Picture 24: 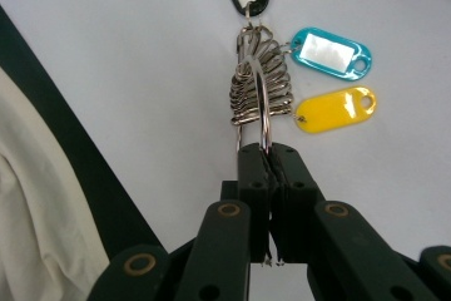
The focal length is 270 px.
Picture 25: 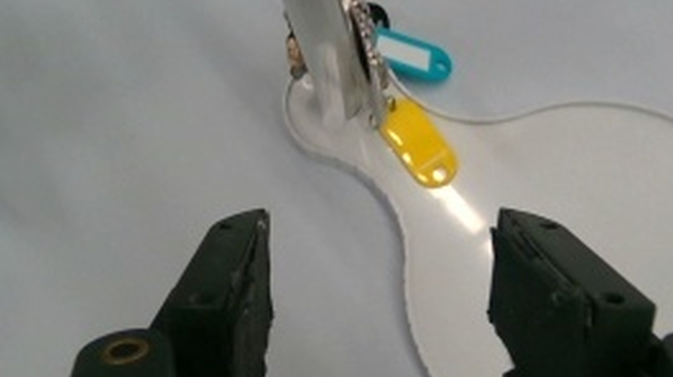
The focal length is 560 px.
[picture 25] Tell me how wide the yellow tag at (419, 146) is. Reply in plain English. The yellow tag at (419, 146): about 2.2 centimetres.
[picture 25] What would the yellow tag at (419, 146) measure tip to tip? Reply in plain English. About 4.7 centimetres, I think.
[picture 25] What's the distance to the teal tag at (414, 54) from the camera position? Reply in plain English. 27.9 centimetres from the camera.
